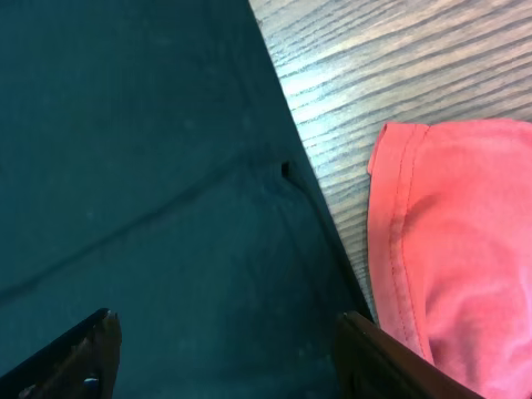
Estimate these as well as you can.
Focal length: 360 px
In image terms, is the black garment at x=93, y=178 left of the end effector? Yep
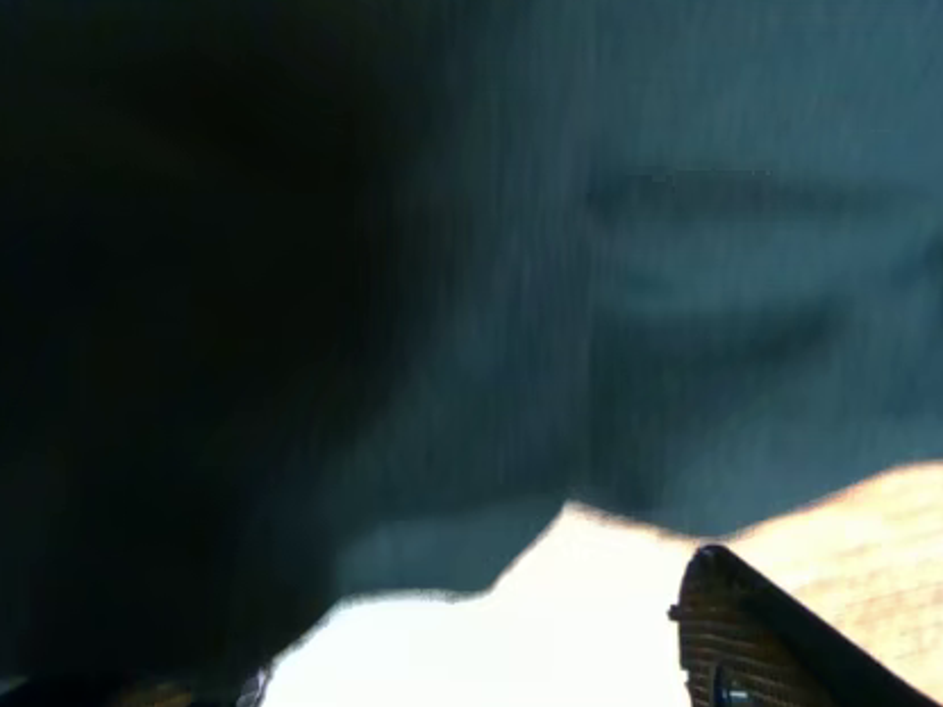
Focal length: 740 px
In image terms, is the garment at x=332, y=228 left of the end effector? Yep
